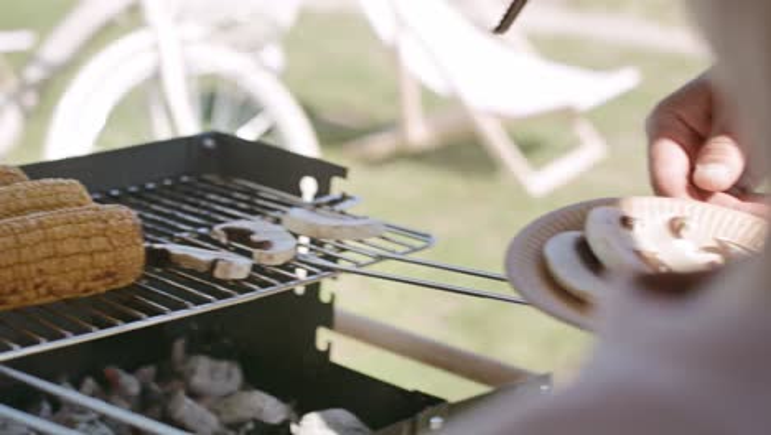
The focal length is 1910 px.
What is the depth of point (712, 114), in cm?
217.2
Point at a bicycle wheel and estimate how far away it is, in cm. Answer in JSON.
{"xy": [144, 109], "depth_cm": 473.6}
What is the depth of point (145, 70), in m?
4.362
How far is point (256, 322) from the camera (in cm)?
265.9
